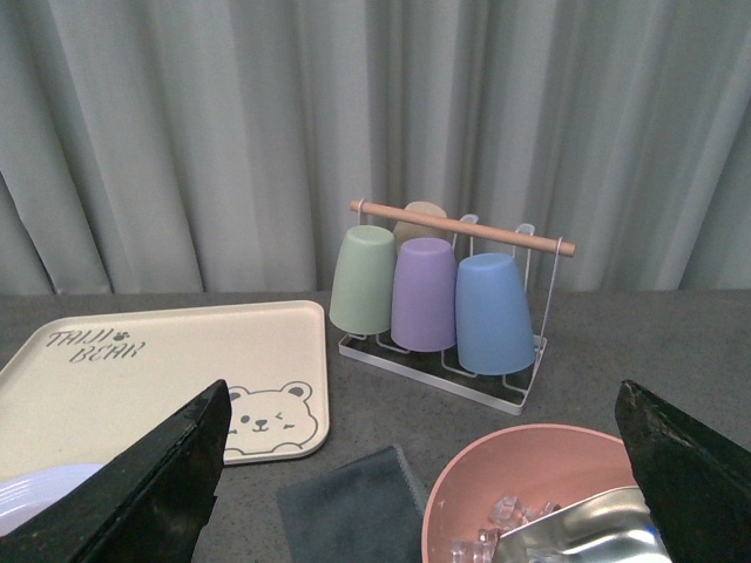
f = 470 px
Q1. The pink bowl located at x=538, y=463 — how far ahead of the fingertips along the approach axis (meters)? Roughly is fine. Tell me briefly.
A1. Roughly 0.16 metres.

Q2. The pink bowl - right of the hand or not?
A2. yes

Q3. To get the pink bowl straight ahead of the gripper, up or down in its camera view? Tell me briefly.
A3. It's down.

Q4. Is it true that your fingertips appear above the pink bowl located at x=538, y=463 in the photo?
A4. Yes.

